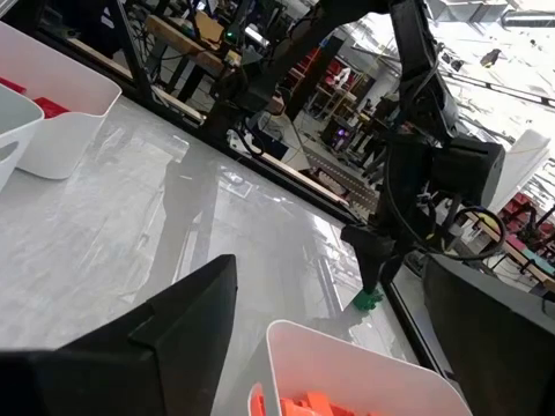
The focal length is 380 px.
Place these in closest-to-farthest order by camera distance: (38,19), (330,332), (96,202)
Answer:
1. (96,202)
2. (330,332)
3. (38,19)

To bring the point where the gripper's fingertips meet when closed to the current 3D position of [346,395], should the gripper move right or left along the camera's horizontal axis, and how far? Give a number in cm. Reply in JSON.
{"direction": "right", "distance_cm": 4.3}

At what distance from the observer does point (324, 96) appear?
4.05 m

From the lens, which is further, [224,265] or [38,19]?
[38,19]

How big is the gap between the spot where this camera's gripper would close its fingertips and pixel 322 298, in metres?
0.38

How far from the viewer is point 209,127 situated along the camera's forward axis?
725 millimetres

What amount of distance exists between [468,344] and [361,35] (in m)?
4.29

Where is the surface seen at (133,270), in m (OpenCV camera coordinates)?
(-0.121, 0.053, 0.323)

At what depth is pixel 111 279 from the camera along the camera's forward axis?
0.993 ft

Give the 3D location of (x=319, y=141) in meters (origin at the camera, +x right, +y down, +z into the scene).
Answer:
(0.443, -0.693, 3.949)

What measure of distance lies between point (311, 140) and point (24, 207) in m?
3.74

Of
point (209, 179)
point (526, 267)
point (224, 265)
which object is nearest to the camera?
point (224, 265)

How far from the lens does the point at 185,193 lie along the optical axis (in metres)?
0.48

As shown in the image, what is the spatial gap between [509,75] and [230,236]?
4552 millimetres

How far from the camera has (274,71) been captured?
2.178 feet

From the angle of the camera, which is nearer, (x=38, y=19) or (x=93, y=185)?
(x=93, y=185)

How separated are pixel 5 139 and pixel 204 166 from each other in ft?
1.06

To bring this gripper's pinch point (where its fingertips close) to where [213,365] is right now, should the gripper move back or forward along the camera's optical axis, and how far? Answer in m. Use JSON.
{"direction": "back", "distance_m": 0.022}

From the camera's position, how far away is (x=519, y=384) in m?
0.07

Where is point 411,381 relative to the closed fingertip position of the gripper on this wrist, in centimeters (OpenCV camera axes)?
(10.0, 13.0, 20.9)

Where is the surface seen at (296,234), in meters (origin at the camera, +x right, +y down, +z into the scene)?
(0.030, 0.040, 0.578)

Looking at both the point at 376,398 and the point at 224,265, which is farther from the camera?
the point at 376,398

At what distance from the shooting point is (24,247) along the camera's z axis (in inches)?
10.94

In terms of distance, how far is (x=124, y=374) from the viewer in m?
0.05

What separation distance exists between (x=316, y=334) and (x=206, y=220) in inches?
8.76

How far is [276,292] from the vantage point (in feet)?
1.39

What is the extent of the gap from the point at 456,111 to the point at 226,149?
0.42 metres
